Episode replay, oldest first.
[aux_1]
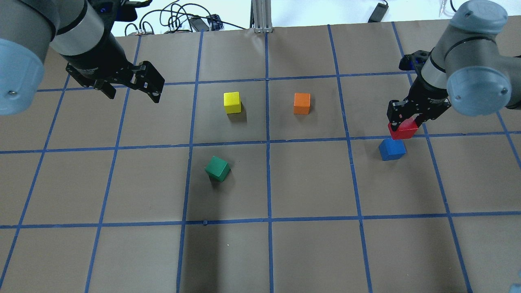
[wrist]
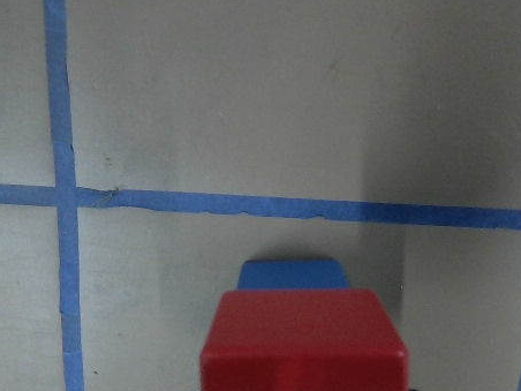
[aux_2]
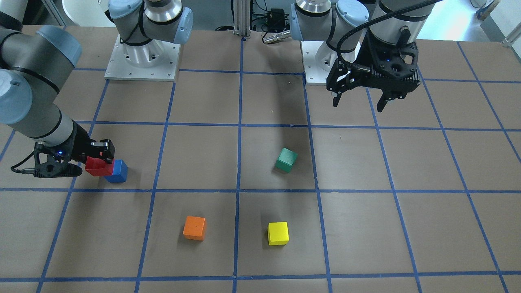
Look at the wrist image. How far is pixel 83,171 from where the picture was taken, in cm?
25.5 centimeters
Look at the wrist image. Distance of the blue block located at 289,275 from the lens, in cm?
24.3 centimeters
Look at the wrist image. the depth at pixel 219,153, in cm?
25.1 centimeters
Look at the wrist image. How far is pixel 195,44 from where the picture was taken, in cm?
24.2 centimeters
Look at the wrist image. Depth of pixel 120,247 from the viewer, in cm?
26.3 centimeters
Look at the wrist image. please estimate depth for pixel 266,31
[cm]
23.9 centimeters
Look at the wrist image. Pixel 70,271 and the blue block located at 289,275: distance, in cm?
11.0 centimeters
